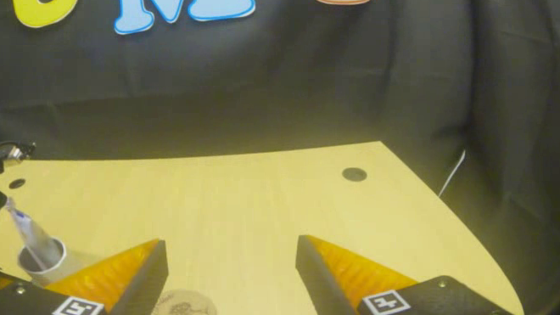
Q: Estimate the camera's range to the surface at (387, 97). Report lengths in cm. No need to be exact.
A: Roughly 65 centimeters from the viewpoint.
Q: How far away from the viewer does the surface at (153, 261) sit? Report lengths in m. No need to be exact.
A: 0.12 meters.
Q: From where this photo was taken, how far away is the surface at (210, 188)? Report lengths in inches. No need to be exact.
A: Approximately 22 inches.
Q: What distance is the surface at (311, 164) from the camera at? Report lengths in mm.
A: The camera is 641 millimeters from the surface at (311, 164).
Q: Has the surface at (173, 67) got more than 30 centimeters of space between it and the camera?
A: Yes
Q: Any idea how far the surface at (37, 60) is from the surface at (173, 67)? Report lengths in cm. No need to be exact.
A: ~47 centimeters
